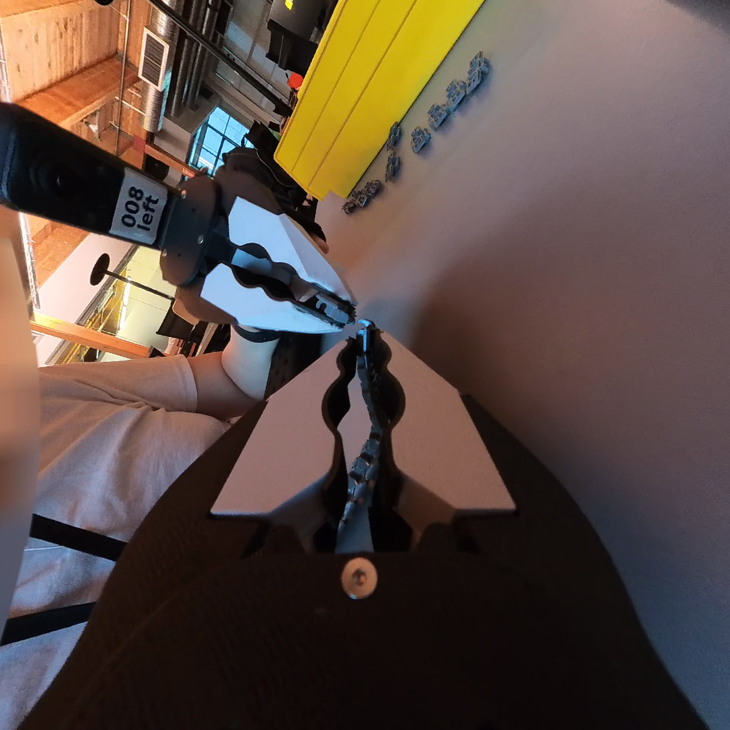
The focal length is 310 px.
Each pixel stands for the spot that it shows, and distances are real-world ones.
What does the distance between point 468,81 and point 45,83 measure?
20.226 ft

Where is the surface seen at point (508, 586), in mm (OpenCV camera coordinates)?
(23, 36, 49)

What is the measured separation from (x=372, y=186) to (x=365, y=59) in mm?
112

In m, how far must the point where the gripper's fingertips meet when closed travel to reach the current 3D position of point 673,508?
0.120

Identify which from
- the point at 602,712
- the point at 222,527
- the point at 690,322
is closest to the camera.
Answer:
the point at 602,712

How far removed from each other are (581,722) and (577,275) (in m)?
0.123

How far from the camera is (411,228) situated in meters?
0.239

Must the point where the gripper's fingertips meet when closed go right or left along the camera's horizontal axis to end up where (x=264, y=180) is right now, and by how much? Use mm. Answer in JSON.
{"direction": "left", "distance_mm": 788}

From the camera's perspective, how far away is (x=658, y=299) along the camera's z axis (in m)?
0.092

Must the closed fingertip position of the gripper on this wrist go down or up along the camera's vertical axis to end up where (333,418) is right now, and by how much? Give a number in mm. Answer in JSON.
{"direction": "down", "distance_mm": 31}

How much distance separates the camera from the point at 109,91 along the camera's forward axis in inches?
171.15

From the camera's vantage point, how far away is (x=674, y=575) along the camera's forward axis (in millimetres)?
71

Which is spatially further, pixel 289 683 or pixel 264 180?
pixel 264 180

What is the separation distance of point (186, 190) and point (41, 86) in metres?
6.057

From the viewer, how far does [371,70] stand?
30.5cm

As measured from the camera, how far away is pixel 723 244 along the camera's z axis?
3.33 inches

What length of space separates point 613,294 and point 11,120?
24.8 cm

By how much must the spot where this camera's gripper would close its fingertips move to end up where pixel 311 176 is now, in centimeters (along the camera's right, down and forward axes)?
(-6.6, -22.6, 23.4)

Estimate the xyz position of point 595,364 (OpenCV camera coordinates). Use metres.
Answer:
(0.075, 0.000, 0.100)

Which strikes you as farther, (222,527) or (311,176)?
(311,176)

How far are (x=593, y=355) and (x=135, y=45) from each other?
727.2 cm

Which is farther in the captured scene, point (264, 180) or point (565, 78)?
point (264, 180)

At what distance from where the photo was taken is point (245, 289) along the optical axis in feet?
0.557

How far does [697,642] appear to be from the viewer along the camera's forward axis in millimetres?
65

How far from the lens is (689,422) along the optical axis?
0.256 feet

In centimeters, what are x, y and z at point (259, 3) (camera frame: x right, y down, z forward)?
(-165.4, -567.3, 480.3)

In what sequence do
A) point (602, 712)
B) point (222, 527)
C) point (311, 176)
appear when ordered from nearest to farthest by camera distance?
point (602, 712)
point (222, 527)
point (311, 176)
